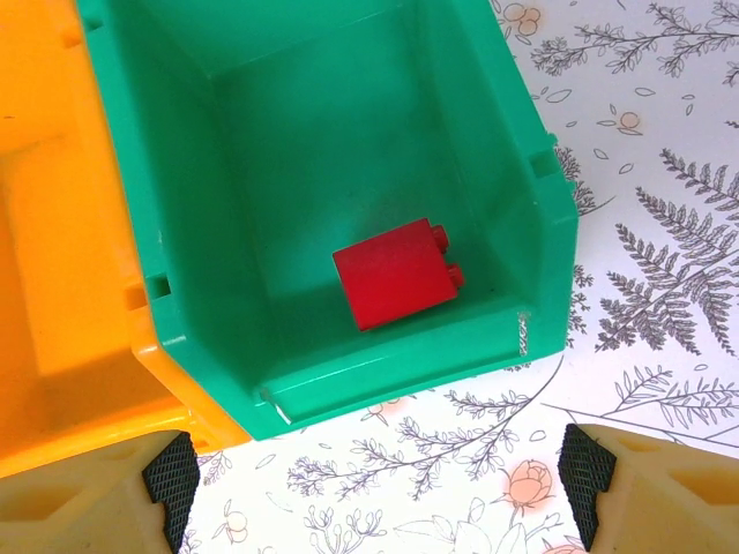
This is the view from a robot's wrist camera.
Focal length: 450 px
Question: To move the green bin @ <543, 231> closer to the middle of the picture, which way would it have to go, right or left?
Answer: left

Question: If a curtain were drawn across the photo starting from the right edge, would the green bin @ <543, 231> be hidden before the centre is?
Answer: yes

